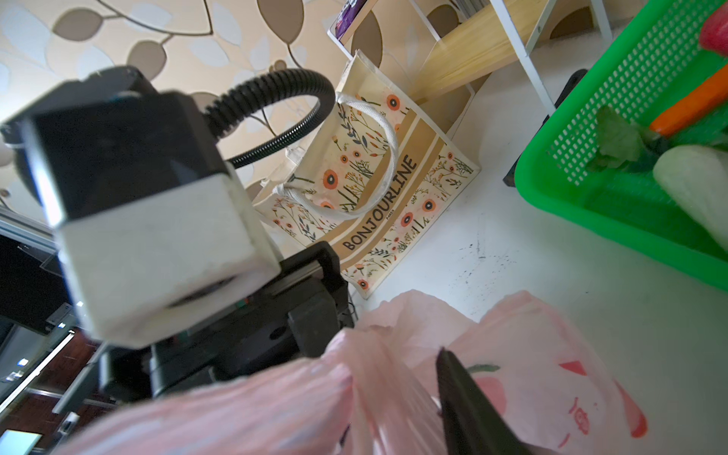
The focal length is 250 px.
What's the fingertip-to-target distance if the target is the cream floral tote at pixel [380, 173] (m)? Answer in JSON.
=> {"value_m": 0.389}
